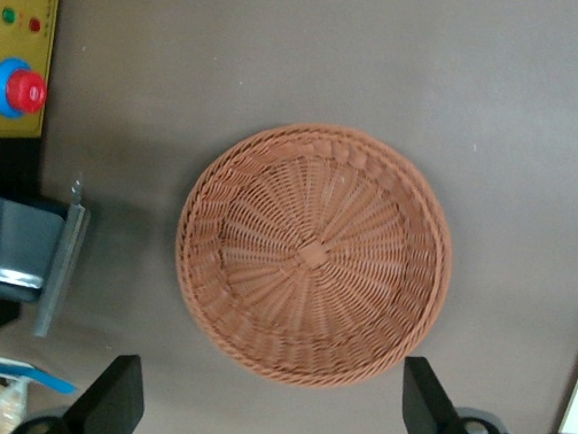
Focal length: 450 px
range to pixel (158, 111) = 52 cm
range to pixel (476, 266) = 51 cm
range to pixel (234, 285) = 53 cm
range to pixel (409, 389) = 13 cm
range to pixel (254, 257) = 52 cm
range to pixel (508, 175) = 48 cm
